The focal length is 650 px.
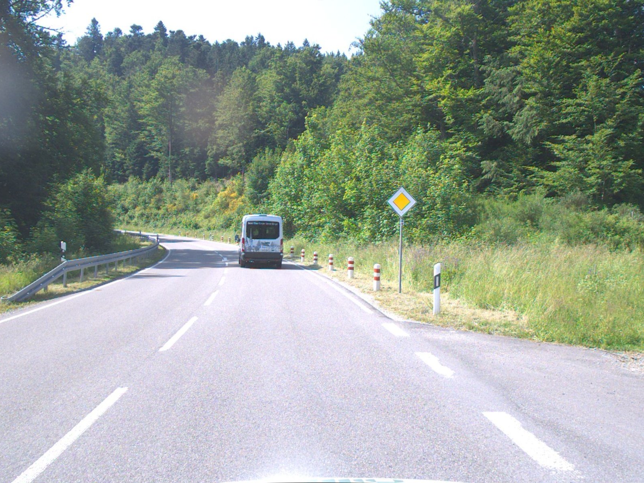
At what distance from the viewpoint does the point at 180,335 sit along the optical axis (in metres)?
10.2

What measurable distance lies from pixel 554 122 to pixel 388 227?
39.1ft

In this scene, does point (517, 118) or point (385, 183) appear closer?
point (385, 183)

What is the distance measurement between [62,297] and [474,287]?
33.7 ft

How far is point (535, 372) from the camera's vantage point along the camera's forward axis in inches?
304

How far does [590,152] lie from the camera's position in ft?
105

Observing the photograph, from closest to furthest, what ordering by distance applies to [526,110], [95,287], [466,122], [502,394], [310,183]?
[502,394] < [95,287] < [526,110] < [466,122] < [310,183]

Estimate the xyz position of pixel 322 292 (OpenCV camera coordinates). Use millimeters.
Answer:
(9, 1340, 17935)

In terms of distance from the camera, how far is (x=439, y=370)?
7488mm

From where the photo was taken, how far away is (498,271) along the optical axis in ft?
49.0

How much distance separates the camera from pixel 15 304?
14.5 m

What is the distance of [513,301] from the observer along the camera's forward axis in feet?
44.9

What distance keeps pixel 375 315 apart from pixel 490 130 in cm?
3029

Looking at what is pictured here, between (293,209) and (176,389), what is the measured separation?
57.0 m

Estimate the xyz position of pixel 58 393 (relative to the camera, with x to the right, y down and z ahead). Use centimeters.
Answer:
(-266, 146, 656)

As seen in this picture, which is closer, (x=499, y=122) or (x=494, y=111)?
(x=499, y=122)

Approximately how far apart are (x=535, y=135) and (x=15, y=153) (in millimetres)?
35921

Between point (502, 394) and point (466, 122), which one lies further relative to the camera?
point (466, 122)

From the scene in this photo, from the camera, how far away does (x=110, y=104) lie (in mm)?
57149

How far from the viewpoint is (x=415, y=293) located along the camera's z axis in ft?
54.5

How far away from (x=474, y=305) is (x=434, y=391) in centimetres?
799

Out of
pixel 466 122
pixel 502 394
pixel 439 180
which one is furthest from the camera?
pixel 466 122

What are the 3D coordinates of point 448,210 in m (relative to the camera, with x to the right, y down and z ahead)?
(5.51, -1.28, 28.21)
